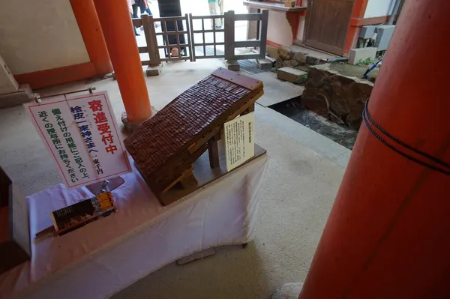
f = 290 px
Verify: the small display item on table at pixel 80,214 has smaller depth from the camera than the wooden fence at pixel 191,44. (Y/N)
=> Y.
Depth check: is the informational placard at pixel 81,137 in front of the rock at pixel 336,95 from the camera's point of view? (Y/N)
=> Y.
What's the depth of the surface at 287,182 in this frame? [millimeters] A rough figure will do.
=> Roughly 2303 millimeters.
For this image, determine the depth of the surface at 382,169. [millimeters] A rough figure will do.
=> Roughly 782 millimeters.
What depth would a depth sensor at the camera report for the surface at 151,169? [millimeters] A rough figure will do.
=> Roughly 1178 millimeters.
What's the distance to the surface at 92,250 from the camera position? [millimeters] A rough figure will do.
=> Roughly 1079 millimeters.
